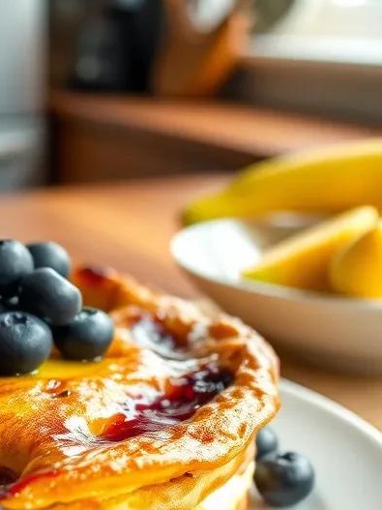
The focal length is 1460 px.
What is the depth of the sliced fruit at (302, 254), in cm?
53.8
